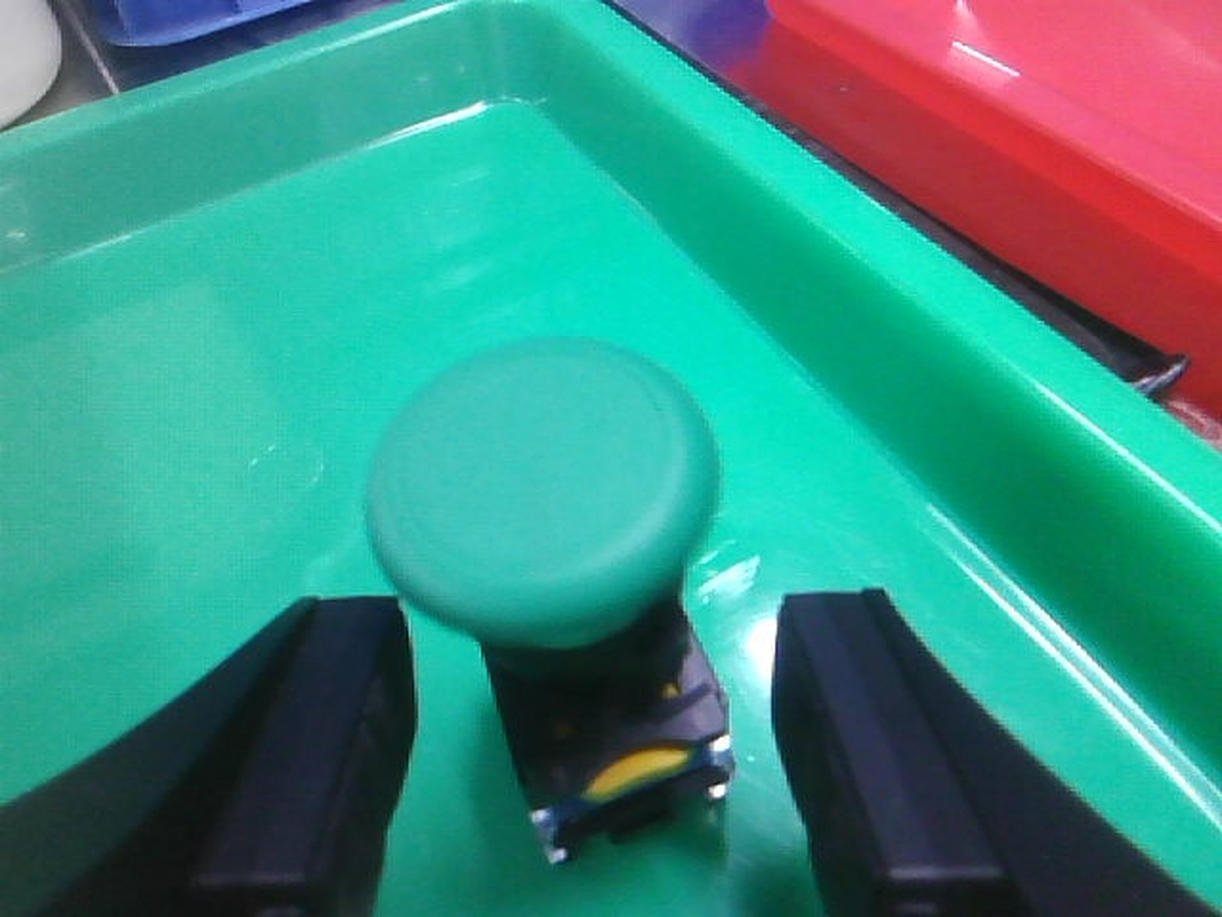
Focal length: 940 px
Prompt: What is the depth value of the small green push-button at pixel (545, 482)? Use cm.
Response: 10.1

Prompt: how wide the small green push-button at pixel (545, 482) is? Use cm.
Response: 3.7

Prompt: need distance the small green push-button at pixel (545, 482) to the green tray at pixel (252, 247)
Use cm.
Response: 19.2

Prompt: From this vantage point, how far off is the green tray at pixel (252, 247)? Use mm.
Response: 262

